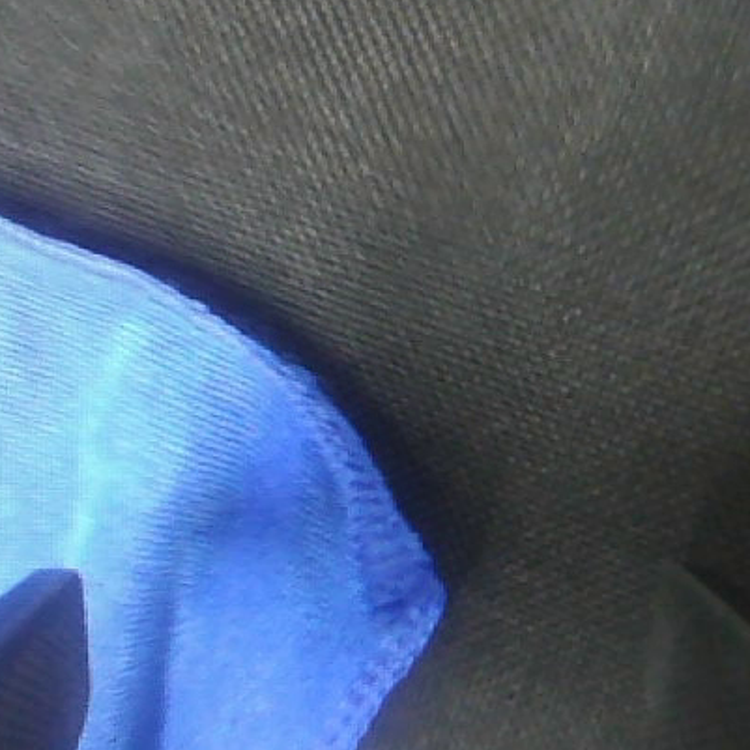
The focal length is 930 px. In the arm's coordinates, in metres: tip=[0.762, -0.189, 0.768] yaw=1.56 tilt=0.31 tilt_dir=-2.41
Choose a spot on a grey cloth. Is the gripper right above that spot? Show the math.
Grey cloth: at (606, 242)
Spot straight below the gripper: (367, 628)
Error right in the picture ≈ 0.028 m
Error up in the picture ≈ 0.050 m
Picture right, in the arm's axes = (cos(yaw), sin(yaw)) = (cos(1.56), sin(1.56)) = (0.011, 1.000)
Picture up, in the arm's axes = (-sin(yaw), cos(yaw)) = (-1.000, 0.011)
Move = error right × picture right + error up × picture up = 0.028 × (0.011, 1.000) + 0.050 × (-1.000, 0.011) = (-0.050, 0.029) m
Target = tip + move = (0.762, -0.189) + (-0.050, 0.029) = (0.712, -0.160) m
Length of the move = √((-0.050)² + 0.029²) = 0.058 m
Lined up (within 0.02 m)? 0.058 ≥ 0.02, so no
